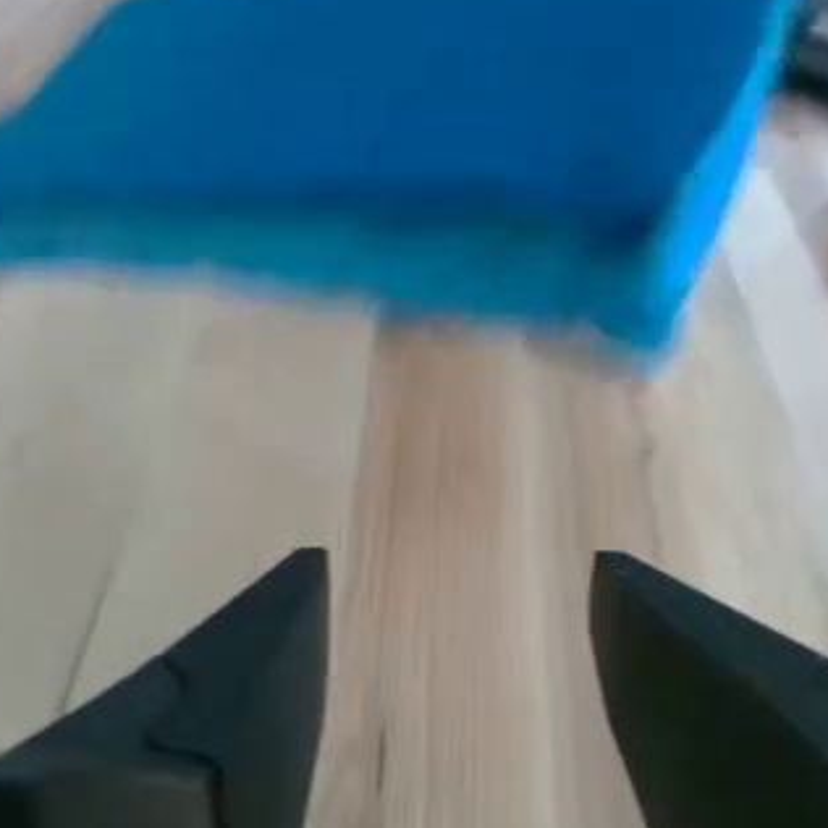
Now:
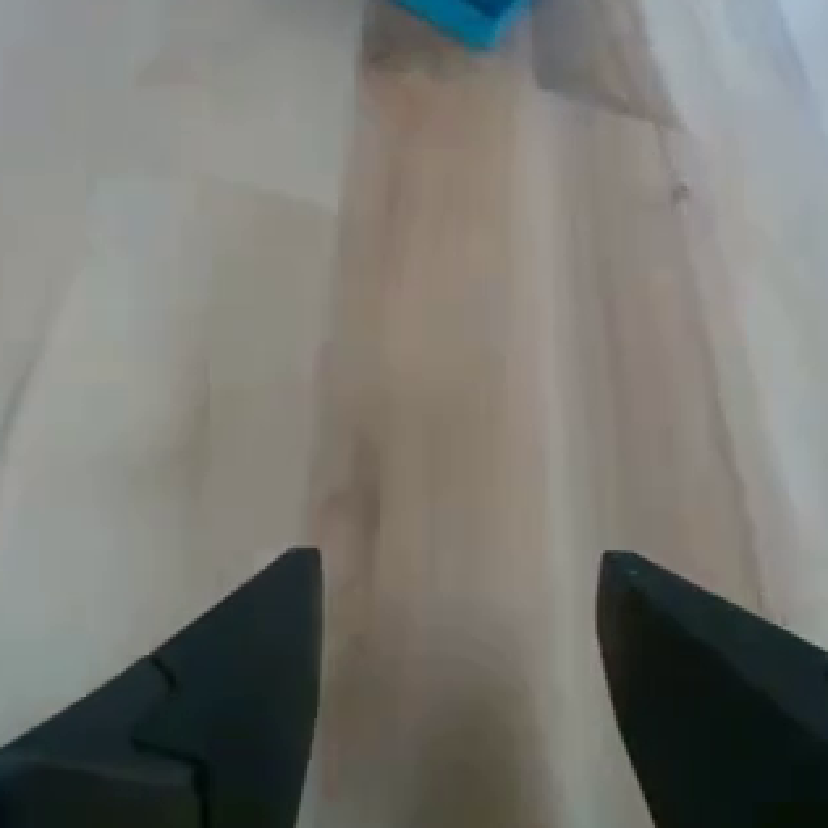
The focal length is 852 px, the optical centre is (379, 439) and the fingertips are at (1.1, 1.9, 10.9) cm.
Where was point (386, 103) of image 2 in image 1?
[393, 360]
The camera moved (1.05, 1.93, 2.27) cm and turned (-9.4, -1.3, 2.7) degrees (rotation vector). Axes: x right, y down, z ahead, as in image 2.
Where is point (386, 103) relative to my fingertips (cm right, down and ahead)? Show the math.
Same point in image 1: (393, 360)
Lens distortion: small
Without the rotation = (393, 360) rotated by (9.4, 1.3, -2.7) degrees = (406, 214)
Parallax in y = 214 - 103 = 111 px
Pixels from centre = 214 - 439 = -225 px
Depth = (focal length × move down - pixels from centre × move ahead) / parallax = (852 × 1.93 - (-225) × 2.27) / 111 = (1644.36 - (-510.75)) / 111 = 2155.11 / 111 = 19.4 cm
Right of the camera = (x - centre x) × depth / focal length = (386 - 379) × 19.4 / 852 = 0.2 cm
Down from the camera = (y - centre y) × depth / focal length = (103 - 439) × 19.4 / 852 = -7.7 cm
From the fingertips = (right, down, depth) - fingertips = (0.2, -7.7, 19.4) - (1.1, 1.9, 10.9) = (-0.9, -9.6, 8.5) cm
Is that point where the fingertips would close? no
